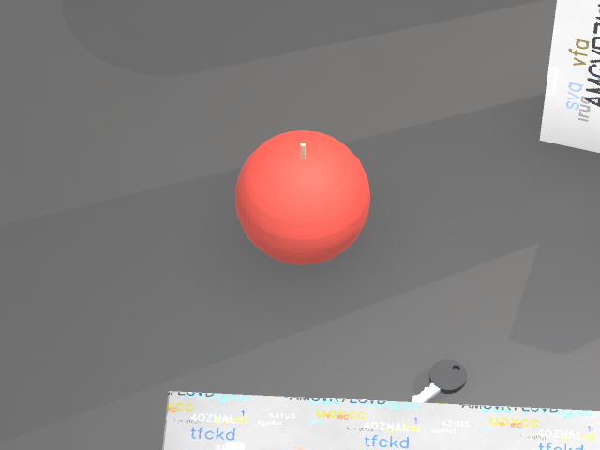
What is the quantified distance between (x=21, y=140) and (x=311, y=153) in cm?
17.8

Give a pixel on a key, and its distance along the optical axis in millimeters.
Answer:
[443, 380], 1224 millimeters

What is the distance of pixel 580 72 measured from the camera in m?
1.275

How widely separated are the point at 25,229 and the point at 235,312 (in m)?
0.122

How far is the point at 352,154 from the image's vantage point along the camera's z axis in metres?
1.251

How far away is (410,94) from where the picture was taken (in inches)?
52.97

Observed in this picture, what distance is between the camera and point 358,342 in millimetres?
1242

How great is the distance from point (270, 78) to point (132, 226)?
0.411 ft

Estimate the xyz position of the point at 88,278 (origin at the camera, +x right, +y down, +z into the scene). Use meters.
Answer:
(-0.108, 0.028, 1.266)

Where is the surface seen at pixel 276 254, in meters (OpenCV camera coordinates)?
(-0.012, 0.015, 1.247)

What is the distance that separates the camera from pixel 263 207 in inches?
48.49

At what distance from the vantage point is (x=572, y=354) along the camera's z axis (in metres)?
1.238

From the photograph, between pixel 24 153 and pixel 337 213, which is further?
pixel 24 153

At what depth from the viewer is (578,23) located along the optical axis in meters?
1.248

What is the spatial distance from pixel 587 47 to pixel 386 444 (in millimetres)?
257

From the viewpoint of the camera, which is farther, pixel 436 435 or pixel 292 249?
pixel 292 249

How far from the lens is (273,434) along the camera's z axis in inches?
44.33
